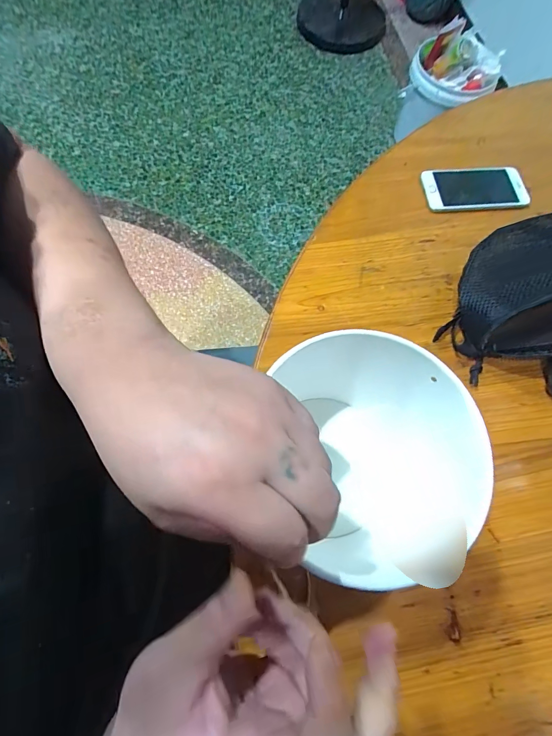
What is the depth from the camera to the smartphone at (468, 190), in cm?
47.8
